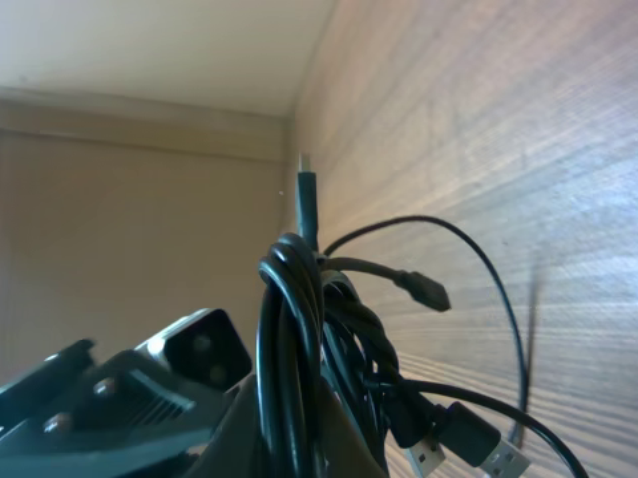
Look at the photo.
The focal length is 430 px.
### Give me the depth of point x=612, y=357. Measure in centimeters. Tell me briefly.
The depth of point x=612, y=357 is 20.7cm.

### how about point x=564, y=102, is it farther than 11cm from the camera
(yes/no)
yes

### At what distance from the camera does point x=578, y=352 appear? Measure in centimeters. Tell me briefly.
In this image, the depth of point x=578, y=352 is roughly 22.4cm.

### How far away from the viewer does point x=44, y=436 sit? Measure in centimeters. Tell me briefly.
The camera is separated from point x=44, y=436 by 13.3cm.

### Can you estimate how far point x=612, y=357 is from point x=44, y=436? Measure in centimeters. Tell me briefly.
The 3D distance between point x=44, y=436 and point x=612, y=357 comes to 23.6cm.

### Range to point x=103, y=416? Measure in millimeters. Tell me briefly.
Relative to the camera, point x=103, y=416 sits at a depth of 150mm.

